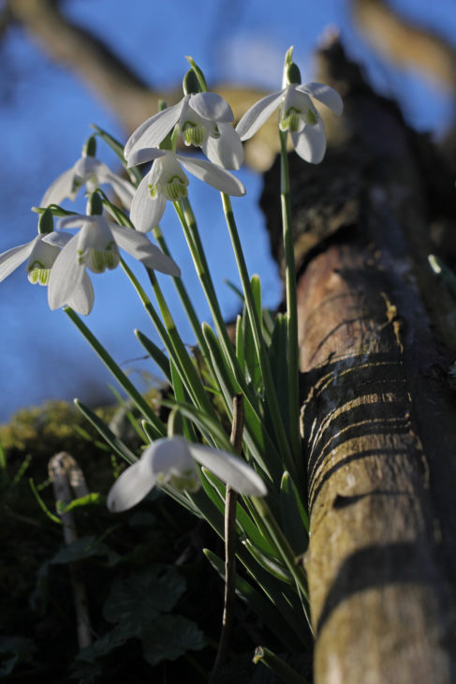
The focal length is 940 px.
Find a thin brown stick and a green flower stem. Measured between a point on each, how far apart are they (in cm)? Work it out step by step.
Thin brown stick: at (230, 538), depth ≈ 26.1 cm
Green flower stem: at (290, 305), depth ≈ 30.7 cm
Gap across the image ≈ 6.9 cm
Depth gap = 30.7 - 26.1 = 4.6 cm
Straight-line distance = √(gap across the image² + depth gap²) = √(6.9² + 4.6²) = 8.3 cm
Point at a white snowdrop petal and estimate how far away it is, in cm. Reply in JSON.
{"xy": [229, 469], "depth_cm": 22.8}
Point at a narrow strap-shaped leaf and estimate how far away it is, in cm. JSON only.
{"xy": [250, 413], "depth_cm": 30.6}
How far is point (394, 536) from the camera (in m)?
0.24
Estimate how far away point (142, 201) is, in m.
0.29
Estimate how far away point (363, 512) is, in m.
0.26
